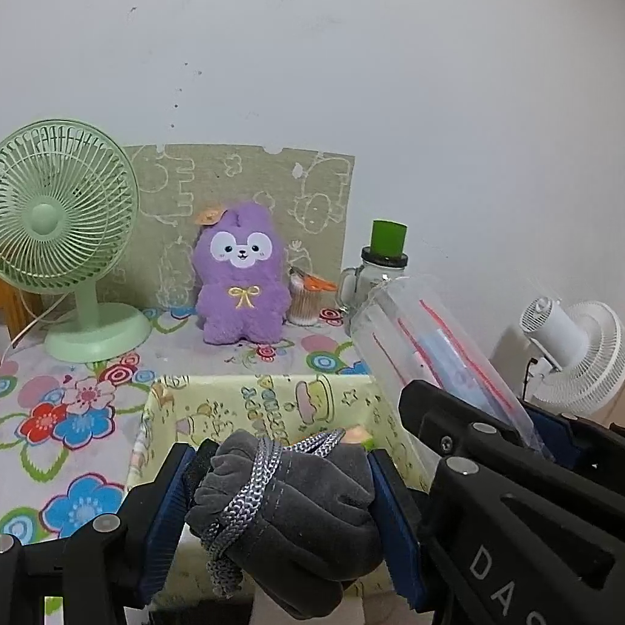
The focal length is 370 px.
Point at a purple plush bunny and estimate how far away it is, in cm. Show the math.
Location: (237, 256)
Edge pixels: (200, 278), (283, 270)
Size in the image = sqrt((283 - 200)^2 + (278 - 270)^2) = 83 px
True size: about 12.3 cm
Depth = focal length * true size / size in the image = 370 * 12.3 / 83 = 54.8 cm
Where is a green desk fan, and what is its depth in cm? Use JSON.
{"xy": [56, 193], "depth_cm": 32.3}
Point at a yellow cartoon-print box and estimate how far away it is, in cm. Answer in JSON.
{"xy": [187, 409], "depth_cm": 29.6}
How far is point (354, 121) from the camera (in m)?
0.527
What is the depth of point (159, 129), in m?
0.493
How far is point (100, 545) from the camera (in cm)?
6.6
